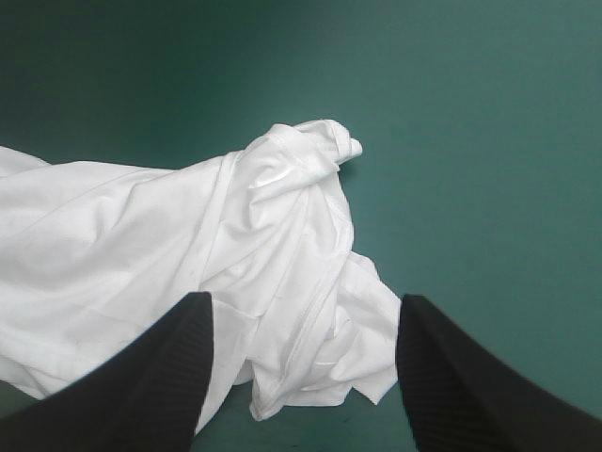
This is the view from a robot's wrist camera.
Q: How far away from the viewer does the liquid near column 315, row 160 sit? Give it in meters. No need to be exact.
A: Can't see any liquid.
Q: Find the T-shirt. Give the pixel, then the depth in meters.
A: column 188, row 244, 0.38 m
